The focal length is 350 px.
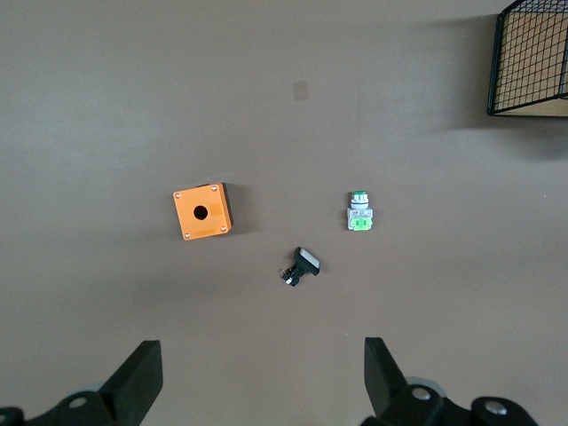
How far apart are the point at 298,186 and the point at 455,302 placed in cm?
35.1

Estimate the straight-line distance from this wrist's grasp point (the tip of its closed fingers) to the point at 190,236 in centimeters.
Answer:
39.8

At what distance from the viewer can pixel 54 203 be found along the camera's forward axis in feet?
1.915

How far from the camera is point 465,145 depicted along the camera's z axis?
0.572 meters

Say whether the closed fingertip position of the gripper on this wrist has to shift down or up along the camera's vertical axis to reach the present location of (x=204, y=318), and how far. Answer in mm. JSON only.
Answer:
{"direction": "down", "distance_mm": 120}

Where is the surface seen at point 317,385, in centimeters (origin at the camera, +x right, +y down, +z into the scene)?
(5.7, 31.5, 63.9)

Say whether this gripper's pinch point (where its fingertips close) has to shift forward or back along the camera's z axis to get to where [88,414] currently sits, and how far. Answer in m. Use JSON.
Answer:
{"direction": "back", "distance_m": 0.066}

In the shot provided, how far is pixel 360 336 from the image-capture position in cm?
62.4

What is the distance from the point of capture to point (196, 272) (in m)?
0.604

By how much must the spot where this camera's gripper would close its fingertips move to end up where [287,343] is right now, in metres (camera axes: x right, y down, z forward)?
(0.011, 0.169, 0.461)

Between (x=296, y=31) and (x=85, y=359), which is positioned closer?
(x=296, y=31)

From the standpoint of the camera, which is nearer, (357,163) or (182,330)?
(357,163)

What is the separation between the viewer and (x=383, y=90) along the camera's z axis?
1.832ft

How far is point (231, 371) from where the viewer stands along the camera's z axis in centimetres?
63.4

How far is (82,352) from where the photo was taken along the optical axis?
2.056ft

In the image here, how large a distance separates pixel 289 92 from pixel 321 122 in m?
0.071

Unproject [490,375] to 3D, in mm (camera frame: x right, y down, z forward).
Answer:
(381, 298, 638)

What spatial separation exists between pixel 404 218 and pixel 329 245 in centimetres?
13.6

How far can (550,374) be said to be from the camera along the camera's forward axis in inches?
25.11

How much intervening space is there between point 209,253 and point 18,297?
0.354 m

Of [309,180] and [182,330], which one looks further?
[182,330]

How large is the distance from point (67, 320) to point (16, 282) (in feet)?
0.363

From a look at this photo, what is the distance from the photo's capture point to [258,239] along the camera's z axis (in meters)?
0.595

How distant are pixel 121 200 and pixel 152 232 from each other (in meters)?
0.076

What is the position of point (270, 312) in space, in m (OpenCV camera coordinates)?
(-0.030, 0.172, 0.616)
